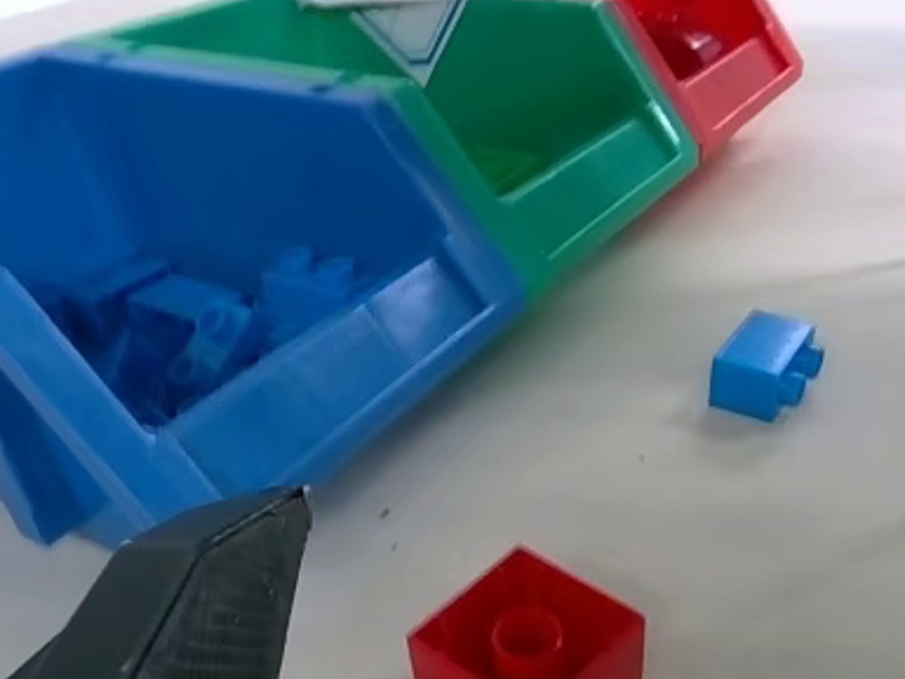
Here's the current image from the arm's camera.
[request] 1 centimetre wide hole, the blue block at <765, 367> pass or not
Yes or no?
[reply] no
[request] Which is further off, the red block at <530, 656> or the blue block at <765, 367>?
[reply] the blue block
